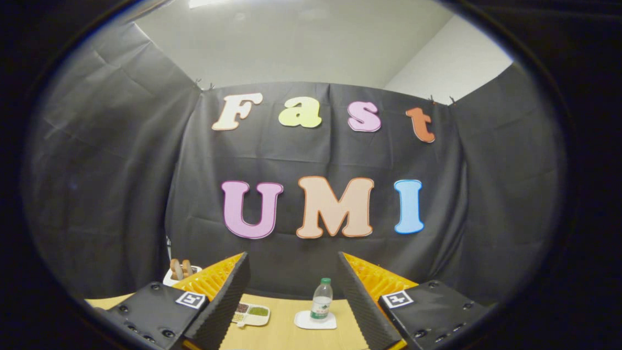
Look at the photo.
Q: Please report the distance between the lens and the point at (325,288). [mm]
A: 441 mm
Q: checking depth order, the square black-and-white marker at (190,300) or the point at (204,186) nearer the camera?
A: the square black-and-white marker at (190,300)
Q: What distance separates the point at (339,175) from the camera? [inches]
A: 33.0 in
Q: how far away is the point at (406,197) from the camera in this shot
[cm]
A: 78.4 cm
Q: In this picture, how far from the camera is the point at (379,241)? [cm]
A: 72.5 cm
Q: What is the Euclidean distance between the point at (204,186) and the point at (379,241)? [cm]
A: 90.5 cm
